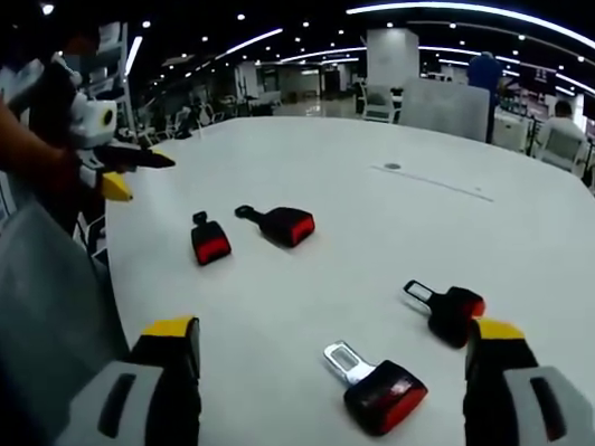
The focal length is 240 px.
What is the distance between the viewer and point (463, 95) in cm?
76.4

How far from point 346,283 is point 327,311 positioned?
4.2 cm

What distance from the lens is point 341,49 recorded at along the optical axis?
5.08 m

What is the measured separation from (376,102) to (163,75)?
18.964ft

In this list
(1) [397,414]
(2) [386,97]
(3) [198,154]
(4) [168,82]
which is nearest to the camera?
(1) [397,414]

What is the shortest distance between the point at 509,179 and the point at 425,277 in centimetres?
48.4

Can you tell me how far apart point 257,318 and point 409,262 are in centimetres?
18.5

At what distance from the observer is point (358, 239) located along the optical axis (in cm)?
30.9

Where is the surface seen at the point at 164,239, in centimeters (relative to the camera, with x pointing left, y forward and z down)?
(22.9, 36.1, 2.9)

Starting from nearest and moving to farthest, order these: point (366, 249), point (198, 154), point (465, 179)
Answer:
point (366, 249)
point (465, 179)
point (198, 154)

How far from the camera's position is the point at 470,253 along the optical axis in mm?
249

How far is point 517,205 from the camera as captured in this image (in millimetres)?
324

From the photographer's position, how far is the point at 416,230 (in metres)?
0.31

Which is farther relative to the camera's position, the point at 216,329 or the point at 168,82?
the point at 168,82

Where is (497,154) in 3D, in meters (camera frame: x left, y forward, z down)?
(-0.716, 0.604, -0.250)

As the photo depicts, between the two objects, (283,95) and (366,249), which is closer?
(366,249)

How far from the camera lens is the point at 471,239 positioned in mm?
271

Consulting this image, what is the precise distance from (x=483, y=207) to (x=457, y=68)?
6.70m

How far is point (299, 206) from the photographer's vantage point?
403mm

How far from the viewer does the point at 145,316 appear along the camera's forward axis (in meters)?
0.23

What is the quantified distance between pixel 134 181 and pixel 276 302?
782 mm

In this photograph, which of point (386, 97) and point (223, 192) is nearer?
point (223, 192)

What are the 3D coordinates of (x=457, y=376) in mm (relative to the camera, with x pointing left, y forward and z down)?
(-128, 131, 130)
